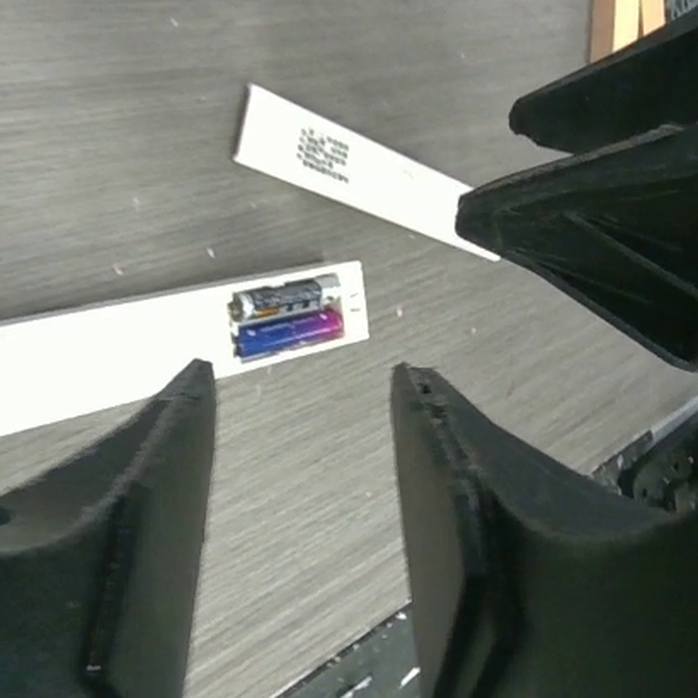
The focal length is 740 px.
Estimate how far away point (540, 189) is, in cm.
20.0
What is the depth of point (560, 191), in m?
0.196
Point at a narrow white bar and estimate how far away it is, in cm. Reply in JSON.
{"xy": [36, 370], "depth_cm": 20.0}
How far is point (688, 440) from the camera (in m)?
0.471
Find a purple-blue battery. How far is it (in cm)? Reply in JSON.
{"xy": [286, 332], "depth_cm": 25.4}
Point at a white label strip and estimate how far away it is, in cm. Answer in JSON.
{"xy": [297, 145], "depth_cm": 27.9}
